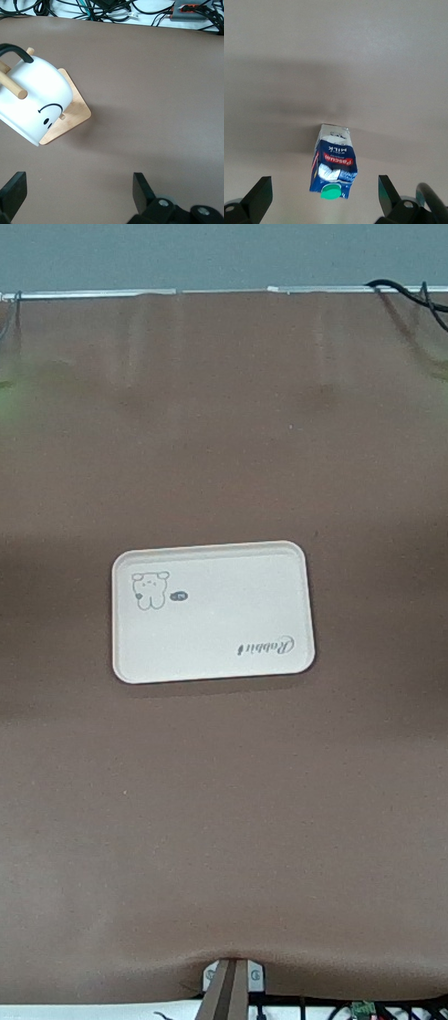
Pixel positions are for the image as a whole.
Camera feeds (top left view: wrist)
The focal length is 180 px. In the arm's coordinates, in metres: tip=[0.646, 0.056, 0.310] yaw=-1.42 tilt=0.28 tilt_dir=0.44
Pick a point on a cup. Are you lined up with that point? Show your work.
Cup: pixel (33, 102)
Going straight down, the gripper lands at: (97, 158)
Error right in the picture ~ -0.057 m
Error up in the picture ~ 0.084 m
Picture right, in the arm's axes = (cos(yaw), sin(yaw)) = (cos(-1.42), sin(-1.42)) = (0.150, -0.989)
Picture up, in the arm's axes = (-sin(yaw), cos(yaw)) = (0.989, 0.150)
Move = error right * picture right + error up * picture up = -0.057 * (0.150, -0.989) + 0.084 * (0.989, 0.150) = (0.075, 0.069) m
Target = tip + move = (0.646, 0.056) + (0.075, 0.069) = (0.721, 0.125) m
Length of the move = sqrt(0.075**2 + 0.069**2) = 0.102 m
Lined up (within 0.02 m)? 0.102 >= 0.02, so no
